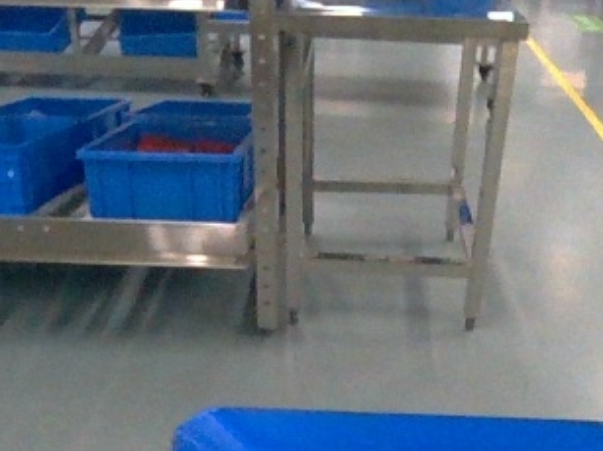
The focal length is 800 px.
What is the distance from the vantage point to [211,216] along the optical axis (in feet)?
5.950

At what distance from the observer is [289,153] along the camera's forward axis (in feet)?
6.257

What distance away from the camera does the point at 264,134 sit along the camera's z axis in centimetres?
181.9

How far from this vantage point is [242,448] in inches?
2.58

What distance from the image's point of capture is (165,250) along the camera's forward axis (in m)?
1.814

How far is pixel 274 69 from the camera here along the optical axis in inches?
69.75
